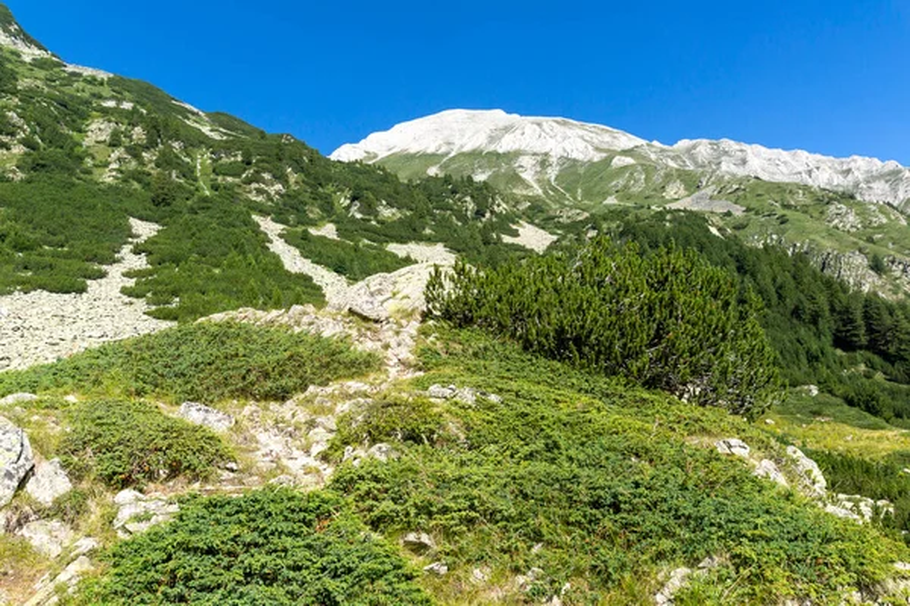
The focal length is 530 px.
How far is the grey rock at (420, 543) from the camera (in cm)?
607.0
